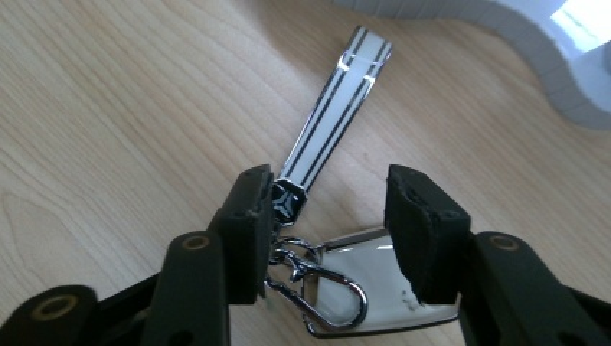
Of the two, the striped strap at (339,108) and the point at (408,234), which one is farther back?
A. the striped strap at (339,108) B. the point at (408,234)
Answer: A
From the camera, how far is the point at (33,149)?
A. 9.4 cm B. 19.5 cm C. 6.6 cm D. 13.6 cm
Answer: D
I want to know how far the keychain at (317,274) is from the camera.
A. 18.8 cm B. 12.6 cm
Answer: B
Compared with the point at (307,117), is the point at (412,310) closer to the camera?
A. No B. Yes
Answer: B
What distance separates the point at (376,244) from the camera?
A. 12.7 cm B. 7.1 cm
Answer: A
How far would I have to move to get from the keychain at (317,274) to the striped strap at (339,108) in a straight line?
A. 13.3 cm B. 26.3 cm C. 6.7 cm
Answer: C
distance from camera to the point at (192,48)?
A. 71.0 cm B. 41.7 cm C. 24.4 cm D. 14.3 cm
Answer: D
